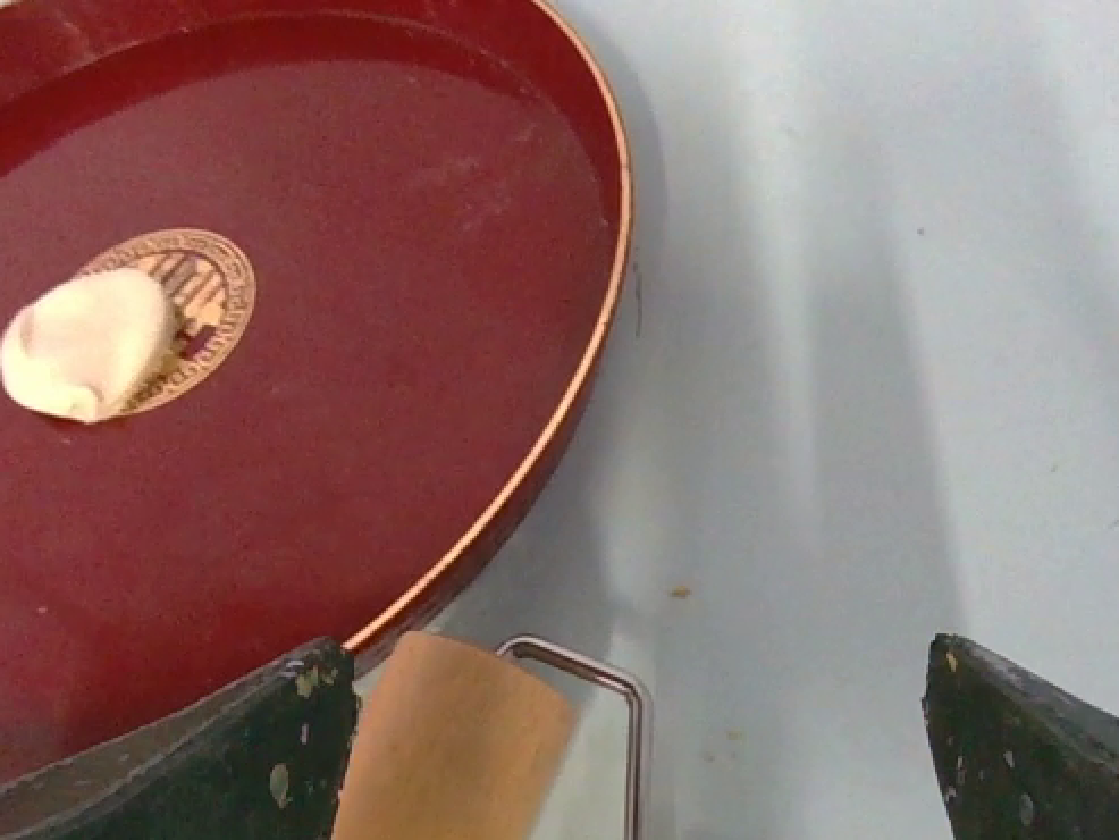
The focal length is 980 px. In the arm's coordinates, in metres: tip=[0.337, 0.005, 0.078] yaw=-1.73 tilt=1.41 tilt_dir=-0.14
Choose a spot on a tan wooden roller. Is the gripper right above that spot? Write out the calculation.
Tan wooden roller: pixel (466, 725)
Spot straight below the gripper: (686, 780)
Offset right in the image ≈ -0.036 m
Offset up in the image ≈ 0.001 m
Image right, in the arm's axes = (cos(yaw), sin(yaw)) = (cos(-1.73), sin(-1.73)) = (-0.159, -0.987)
Image up, in the arm's axes = (-sin(yaw), cos(yaw)) = (0.987, -0.159)
Move = offset right × image right + offset up × image up = -0.036 × (-0.159, -0.987) + 0.001 × (0.987, -0.159) = (0.007, 0.035) m
New position = tip + move = (0.337, 0.005) + (0.007, 0.035) = (0.344, 0.040) m
Length of the move = √(0.007² + 0.035²) = 0.036 m
Lined up (within 0.02 m)? 0.036 ≥ 0.02, so no
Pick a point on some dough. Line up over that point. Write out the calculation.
Dough: pixel (87, 341)
Spot straight below the gripper: (686, 780)
Offset right in the image ≈ -0.171 m
Offset up in the image ≈ 0.135 m
Image right, in the arm's axes = (cos(yaw), sin(yaw)) = (cos(-1.73), sin(-1.73)) = (-0.159, -0.987)
Image up, in the arm's axes = (-sin(yaw), cos(yaw)) = (0.987, -0.159)
Move = offset right × image right + offset up × image up = -0.171 × (-0.159, -0.987) + 0.135 × (0.987, -0.159) = (0.160, 0.147) m
New position = tip + move = (0.337, 0.005) + (0.160, 0.147) = (0.497, 0.152) m
Length of the move = √(0.160² + 0.147²) = 0.217 m
Lined up before moving (within 0.02 m)? 0.217 ≥ 0.02, so no
